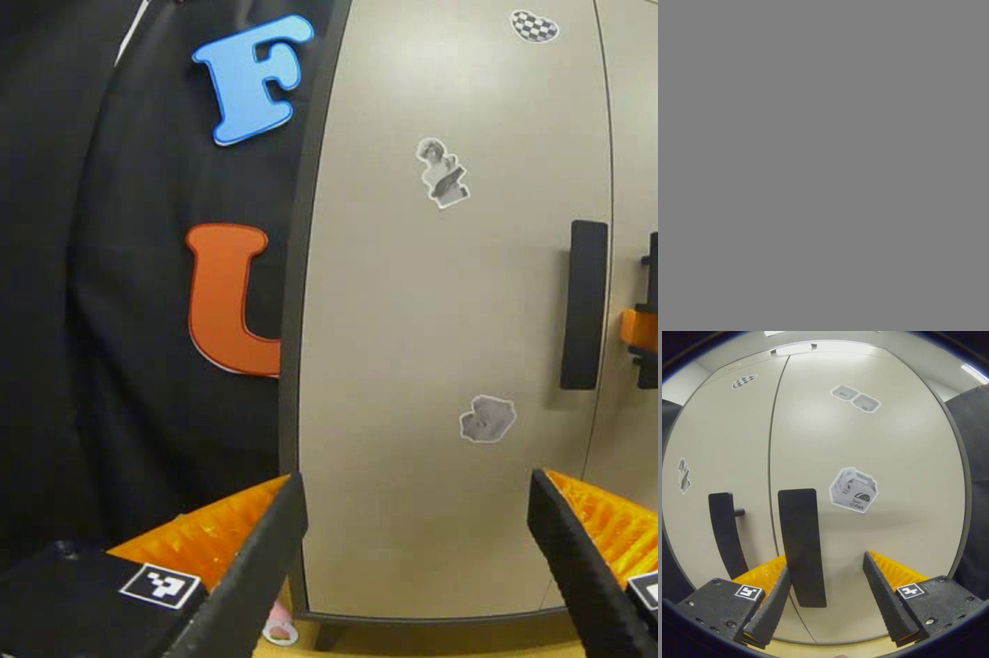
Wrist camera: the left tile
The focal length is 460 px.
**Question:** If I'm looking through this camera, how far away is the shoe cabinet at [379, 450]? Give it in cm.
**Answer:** Approximately 34.0 cm.

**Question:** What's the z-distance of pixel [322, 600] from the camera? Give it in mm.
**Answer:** Approximately 370 mm.

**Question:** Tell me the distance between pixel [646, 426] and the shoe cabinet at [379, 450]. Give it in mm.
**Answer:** Approximately 232 mm.

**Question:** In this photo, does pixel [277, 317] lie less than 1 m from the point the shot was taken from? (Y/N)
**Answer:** Y.

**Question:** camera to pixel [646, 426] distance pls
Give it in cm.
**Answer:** Approximately 30.9 cm.

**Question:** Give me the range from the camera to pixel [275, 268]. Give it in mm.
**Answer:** Approximately 773 mm.

